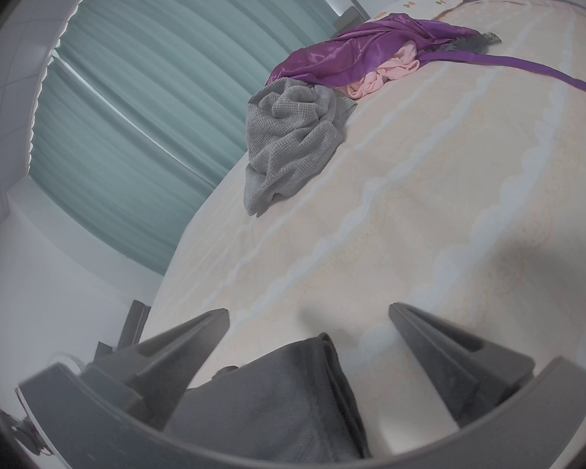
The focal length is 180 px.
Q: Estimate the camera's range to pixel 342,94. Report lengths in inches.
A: 9.7
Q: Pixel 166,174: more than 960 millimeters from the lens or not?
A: Yes.
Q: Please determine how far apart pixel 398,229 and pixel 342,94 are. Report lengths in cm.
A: 27.7
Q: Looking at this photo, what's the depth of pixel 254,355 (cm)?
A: 13.2
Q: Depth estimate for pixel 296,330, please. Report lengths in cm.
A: 11.7
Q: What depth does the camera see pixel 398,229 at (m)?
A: 0.098
